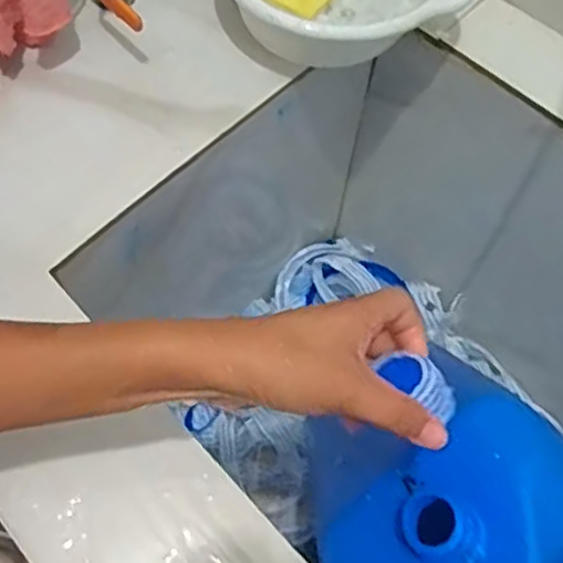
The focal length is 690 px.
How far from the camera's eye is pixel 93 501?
0.463 metres

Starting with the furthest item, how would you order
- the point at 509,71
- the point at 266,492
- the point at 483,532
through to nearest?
the point at 266,492 → the point at 509,71 → the point at 483,532

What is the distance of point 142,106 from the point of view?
59.0cm

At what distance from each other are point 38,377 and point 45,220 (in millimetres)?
225

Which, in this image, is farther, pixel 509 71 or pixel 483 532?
pixel 509 71

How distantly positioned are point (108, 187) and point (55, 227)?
0.055 metres

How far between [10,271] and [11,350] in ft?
0.673

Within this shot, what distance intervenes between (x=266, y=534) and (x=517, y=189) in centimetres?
53.7

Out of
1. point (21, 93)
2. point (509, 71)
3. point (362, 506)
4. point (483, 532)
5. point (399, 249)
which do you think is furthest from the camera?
point (399, 249)

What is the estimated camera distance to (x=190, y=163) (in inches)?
22.70

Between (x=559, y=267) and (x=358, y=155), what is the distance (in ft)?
0.840

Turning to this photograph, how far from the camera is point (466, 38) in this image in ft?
2.135

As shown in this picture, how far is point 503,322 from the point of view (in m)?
0.923

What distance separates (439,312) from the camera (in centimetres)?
87.9

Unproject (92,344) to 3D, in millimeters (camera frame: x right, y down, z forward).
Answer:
(-95, 30, 338)

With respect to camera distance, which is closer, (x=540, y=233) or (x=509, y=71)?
(x=509, y=71)

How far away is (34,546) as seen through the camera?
44.8 cm

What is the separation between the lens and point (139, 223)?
57.8 cm

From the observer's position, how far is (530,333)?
2.984ft

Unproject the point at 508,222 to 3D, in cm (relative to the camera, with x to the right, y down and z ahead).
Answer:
(25.5, -7.6, 87.3)

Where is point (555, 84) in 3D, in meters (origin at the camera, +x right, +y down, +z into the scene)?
(0.233, -0.177, 0.644)

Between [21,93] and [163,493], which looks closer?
[163,493]

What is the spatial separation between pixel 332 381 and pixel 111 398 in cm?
10.9
